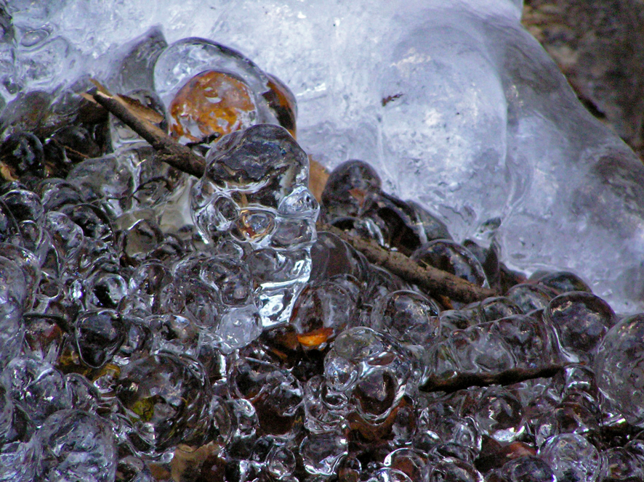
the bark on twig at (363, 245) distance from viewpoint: 231mm.
